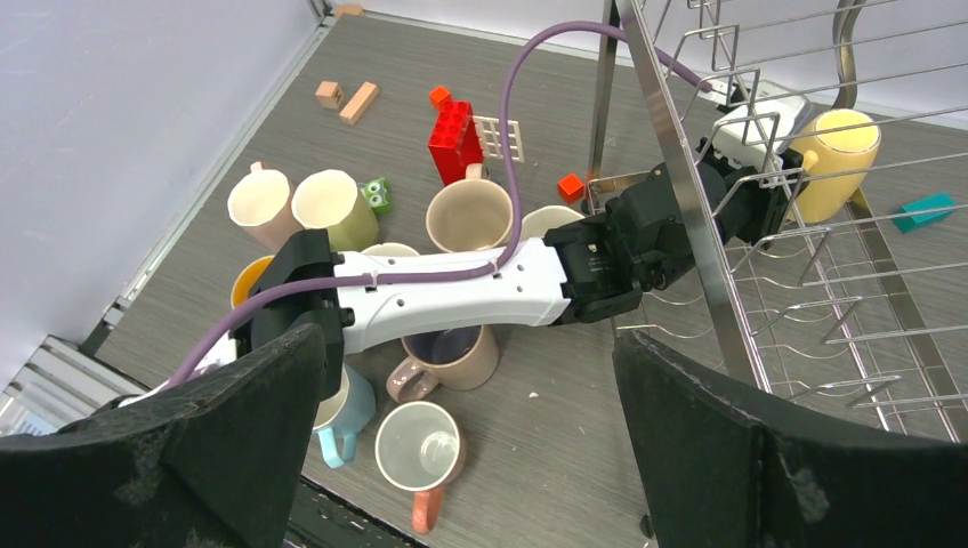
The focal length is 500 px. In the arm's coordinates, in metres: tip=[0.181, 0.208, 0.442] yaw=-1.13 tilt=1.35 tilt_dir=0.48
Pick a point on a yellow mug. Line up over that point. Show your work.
Yellow mug: at (838, 151)
Going straight down, the gripper lands at: (546, 476)
Error right in the picture ≈ 0.246 m
Error up in the picture ≈ 0.199 m
Picture right, in the arm's axes = (cos(yaw), sin(yaw)) = (cos(-1.13), sin(-1.13)) = (0.427, -0.904)
Picture up, in the arm's axes = (-sin(yaw), cos(yaw)) = (0.904, 0.427)
Move = error right × picture right + error up × picture up = 0.246 × (0.427, -0.904) + 0.199 × (0.904, 0.427) = (0.285, -0.137) m
Goal = tip + move = (0.181, 0.208) + (0.285, -0.137) = (0.466, 0.071) m
Length of the move = √(0.285² + (-0.137)²) = 0.316 m
Lined up before the move (within 0.02 m)? 0.316 ≥ 0.02, so no
